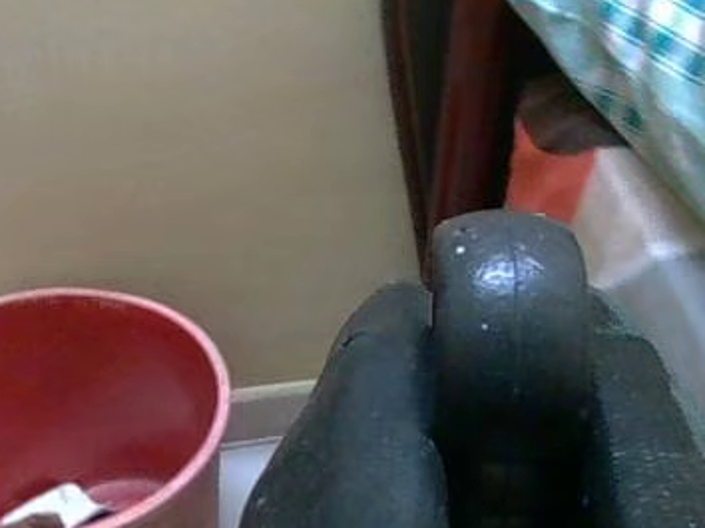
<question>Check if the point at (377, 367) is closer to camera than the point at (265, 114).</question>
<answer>yes</answer>
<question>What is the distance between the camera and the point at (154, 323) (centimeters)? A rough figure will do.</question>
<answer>81</answer>
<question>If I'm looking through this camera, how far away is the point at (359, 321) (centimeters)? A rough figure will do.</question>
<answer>8</answer>
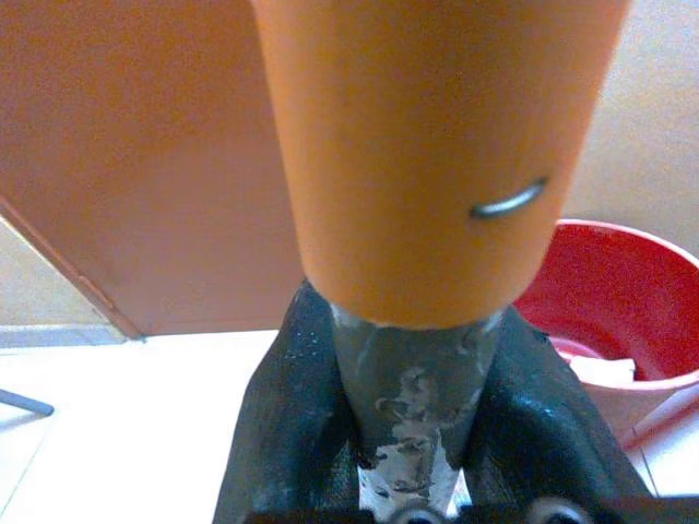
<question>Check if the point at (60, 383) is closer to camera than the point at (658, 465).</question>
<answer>no</answer>
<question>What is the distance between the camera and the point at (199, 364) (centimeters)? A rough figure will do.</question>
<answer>95</answer>
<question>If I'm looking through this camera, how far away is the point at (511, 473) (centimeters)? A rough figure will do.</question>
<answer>6</answer>
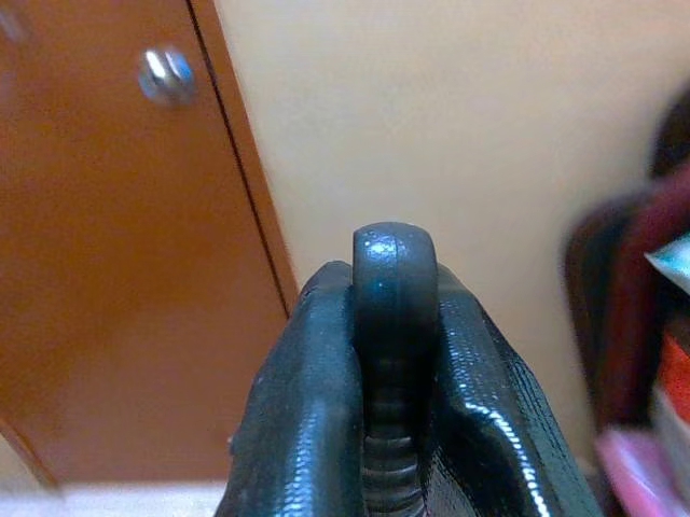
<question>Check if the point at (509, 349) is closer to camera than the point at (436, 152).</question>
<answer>yes</answer>
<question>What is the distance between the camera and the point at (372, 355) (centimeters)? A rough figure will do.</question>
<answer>7</answer>
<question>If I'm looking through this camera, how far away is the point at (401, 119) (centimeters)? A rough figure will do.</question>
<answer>59</answer>
